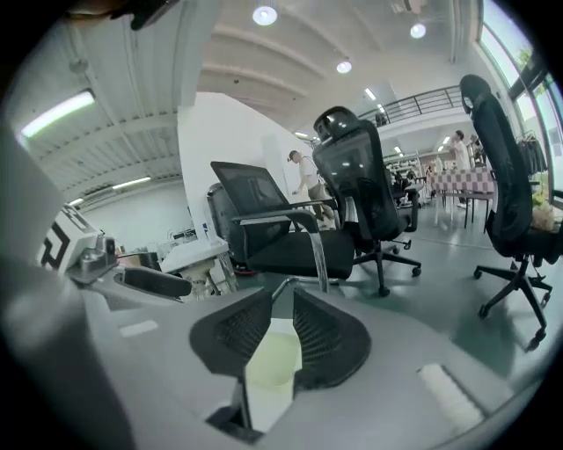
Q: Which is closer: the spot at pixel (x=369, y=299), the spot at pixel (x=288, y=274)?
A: The spot at pixel (x=288, y=274)
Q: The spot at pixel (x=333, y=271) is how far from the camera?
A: 40.2 cm
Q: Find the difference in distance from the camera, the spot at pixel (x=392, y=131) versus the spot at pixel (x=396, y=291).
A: 264.0 cm
